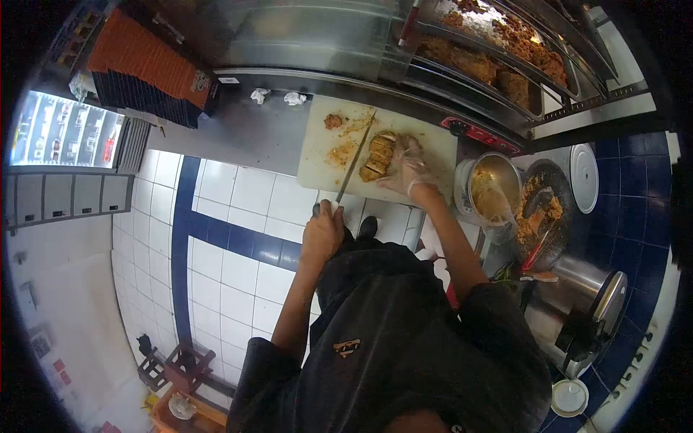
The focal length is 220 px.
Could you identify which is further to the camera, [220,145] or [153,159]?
[153,159]

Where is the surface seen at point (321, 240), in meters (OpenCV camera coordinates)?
(-0.051, 0.048, 0.424)

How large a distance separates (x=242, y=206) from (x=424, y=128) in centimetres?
125.6

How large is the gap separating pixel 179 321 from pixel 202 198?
1.25 m

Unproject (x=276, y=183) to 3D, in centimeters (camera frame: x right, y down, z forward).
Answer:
(-45.1, -20.4, 135.5)

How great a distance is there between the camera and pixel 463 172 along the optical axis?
1.686 ft

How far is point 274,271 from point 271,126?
44.28 inches

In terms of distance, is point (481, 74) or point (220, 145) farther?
point (220, 145)

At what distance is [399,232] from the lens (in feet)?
4.42

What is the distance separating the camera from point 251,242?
1.38 meters

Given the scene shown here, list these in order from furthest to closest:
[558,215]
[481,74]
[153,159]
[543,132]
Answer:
[153,159], [558,215], [543,132], [481,74]

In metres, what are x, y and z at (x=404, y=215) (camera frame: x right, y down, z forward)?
(0.373, 0.001, 1.438)

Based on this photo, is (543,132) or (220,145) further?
(220,145)

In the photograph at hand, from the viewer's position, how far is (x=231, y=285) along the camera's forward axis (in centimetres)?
141.4

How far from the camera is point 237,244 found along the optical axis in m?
1.39

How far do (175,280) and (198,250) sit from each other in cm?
47.0

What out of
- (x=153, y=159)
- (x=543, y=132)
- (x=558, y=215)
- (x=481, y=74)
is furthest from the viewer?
(x=153, y=159)

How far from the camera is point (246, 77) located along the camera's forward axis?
0.51m

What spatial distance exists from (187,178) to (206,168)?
189 mm

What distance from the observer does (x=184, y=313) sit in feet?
4.80

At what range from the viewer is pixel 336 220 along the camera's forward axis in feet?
1.50

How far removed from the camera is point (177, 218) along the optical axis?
1355mm

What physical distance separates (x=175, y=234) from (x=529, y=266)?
6.791 ft
